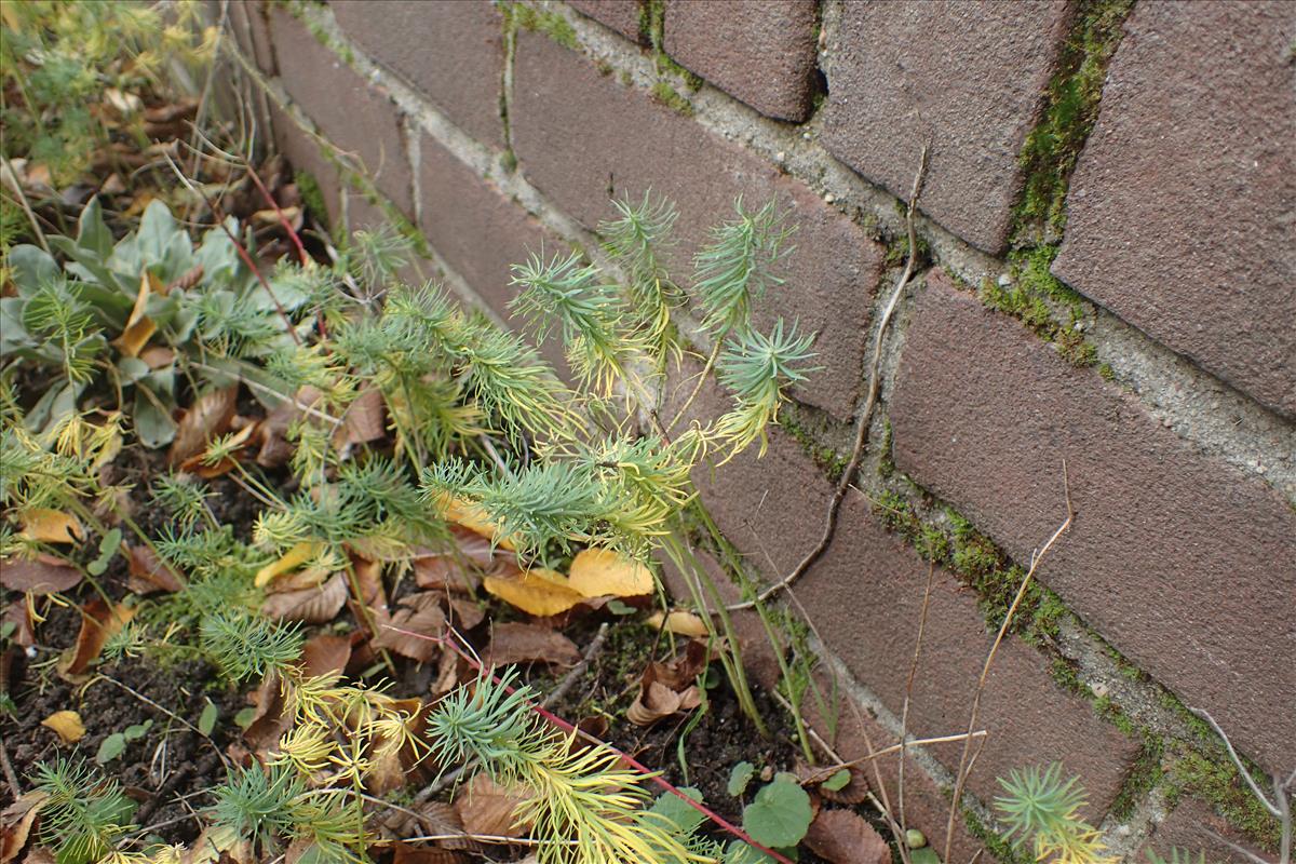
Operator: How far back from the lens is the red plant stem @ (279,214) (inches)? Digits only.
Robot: 30.7
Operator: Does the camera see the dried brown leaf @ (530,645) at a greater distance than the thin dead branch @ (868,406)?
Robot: Yes
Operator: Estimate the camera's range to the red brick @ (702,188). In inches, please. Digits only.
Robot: 24.1
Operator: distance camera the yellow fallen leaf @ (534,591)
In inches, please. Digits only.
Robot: 28.0
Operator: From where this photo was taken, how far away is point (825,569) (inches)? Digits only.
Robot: 24.5
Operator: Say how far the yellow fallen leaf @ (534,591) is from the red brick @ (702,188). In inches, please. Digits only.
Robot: 8.0
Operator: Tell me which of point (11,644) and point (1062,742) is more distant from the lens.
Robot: point (11,644)
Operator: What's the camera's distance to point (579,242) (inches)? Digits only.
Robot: 27.7
